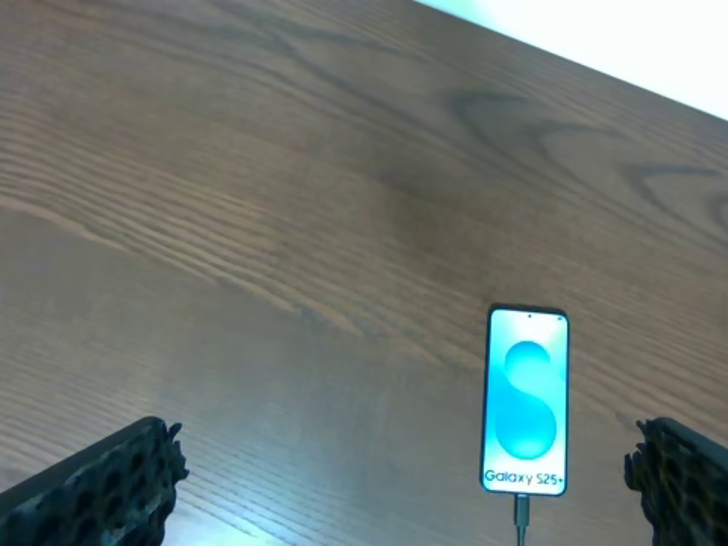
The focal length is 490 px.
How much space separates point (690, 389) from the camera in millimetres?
436

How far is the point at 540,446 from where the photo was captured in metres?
0.41

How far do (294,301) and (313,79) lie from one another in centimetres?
22.3

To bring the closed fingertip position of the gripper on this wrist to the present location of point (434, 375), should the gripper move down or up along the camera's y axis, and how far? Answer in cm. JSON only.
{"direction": "down", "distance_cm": 5.7}

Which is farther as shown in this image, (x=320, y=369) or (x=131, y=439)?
(x=320, y=369)

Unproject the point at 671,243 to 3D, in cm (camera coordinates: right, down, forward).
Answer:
(30.7, -3.0, 46.7)

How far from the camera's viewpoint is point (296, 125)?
0.48 metres

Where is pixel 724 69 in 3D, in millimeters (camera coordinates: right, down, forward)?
(350, -198, 448)

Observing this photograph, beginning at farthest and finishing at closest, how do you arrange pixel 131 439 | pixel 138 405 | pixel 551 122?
pixel 551 122, pixel 138 405, pixel 131 439

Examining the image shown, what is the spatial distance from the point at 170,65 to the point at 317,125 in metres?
0.15

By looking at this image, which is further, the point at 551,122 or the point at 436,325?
the point at 551,122

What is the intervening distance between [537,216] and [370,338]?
0.20 meters

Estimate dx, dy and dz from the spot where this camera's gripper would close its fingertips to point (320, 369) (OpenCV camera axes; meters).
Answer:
(-0.043, 0.050, 0.338)

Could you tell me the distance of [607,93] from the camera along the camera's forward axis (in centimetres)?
50.2

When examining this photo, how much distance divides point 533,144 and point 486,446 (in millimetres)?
295

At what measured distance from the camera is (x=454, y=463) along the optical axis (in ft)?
1.37

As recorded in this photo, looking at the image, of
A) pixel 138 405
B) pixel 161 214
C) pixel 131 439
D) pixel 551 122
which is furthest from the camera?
pixel 551 122

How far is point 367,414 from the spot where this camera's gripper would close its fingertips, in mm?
342

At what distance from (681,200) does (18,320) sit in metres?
0.63

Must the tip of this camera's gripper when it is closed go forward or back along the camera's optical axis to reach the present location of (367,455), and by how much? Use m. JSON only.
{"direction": "forward", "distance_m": 0.323}

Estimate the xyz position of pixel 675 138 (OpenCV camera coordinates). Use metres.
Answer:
(0.329, -0.142, 0.493)

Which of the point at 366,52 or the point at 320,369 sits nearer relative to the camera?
the point at 320,369

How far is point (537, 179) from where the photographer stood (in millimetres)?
477

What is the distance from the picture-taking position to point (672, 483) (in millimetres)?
77

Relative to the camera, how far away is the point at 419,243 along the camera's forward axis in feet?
1.51

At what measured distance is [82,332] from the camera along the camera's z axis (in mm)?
435

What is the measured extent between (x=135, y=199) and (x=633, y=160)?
1.595 feet
